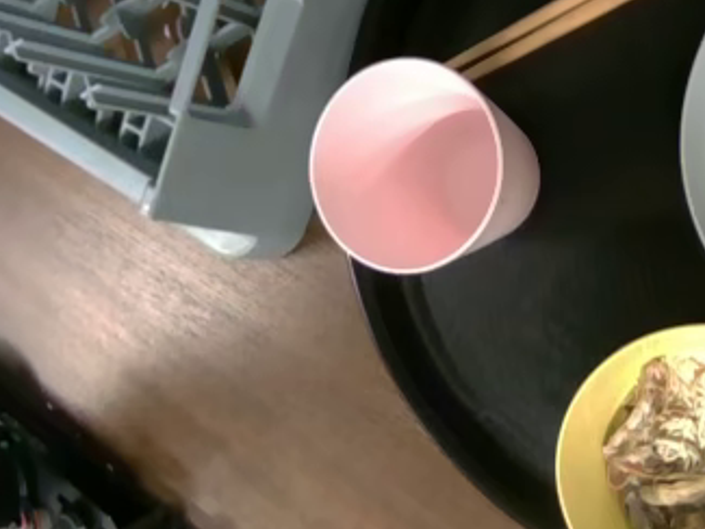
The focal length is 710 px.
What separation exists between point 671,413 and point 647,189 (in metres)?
0.10

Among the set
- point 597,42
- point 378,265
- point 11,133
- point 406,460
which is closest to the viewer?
point 378,265

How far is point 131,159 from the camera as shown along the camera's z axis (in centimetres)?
41.4

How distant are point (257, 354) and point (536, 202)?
183mm

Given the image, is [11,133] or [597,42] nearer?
[597,42]

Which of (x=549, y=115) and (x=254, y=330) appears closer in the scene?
(x=549, y=115)

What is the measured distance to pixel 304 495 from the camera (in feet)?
1.30

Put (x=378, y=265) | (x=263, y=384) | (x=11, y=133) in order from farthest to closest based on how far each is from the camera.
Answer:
(x=11, y=133) > (x=263, y=384) > (x=378, y=265)

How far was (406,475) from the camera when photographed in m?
0.36

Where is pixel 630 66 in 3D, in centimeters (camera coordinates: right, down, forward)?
(12.0, -8.6, 29.2)

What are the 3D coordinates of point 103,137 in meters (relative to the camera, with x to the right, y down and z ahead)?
(-0.138, -0.071, 0.427)

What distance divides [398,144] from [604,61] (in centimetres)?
9.7

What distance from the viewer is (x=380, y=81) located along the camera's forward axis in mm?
267

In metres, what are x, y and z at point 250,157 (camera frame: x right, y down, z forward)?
(-0.044, -0.048, 0.326)

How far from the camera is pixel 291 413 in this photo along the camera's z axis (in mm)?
398

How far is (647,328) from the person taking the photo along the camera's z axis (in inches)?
11.49

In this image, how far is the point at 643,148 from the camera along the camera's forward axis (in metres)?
0.29

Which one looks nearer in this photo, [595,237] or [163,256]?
[595,237]

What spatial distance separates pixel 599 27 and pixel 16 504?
0.44m

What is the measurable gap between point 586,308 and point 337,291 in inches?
5.25

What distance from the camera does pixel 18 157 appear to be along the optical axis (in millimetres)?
505

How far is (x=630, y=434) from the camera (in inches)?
11.21

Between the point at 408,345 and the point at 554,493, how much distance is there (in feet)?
0.33
